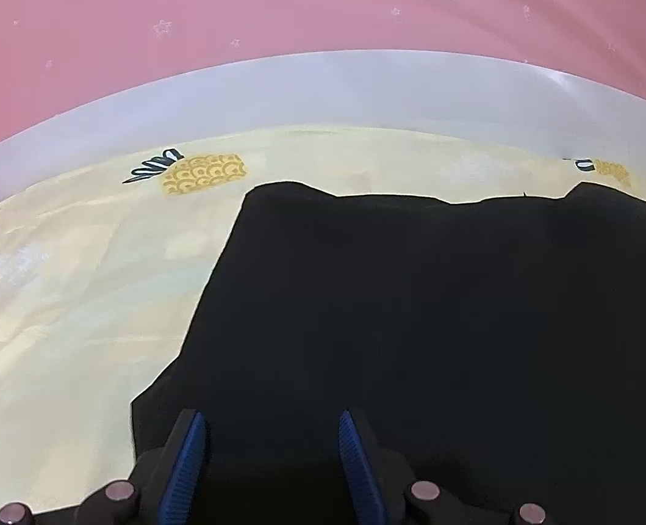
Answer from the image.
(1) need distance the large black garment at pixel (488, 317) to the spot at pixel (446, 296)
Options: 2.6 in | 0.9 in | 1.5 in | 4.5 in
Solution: 0.9 in
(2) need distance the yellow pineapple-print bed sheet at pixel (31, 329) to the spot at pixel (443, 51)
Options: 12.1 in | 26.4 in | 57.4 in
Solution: 26.4 in
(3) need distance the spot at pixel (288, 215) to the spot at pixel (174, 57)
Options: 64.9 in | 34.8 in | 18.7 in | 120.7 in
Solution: 18.7 in
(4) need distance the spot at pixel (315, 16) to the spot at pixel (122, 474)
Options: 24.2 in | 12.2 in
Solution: 24.2 in
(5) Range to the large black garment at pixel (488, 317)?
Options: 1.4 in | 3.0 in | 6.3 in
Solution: 6.3 in
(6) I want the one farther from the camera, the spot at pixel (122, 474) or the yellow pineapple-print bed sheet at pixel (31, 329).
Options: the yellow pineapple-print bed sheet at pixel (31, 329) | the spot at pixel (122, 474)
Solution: the yellow pineapple-print bed sheet at pixel (31, 329)
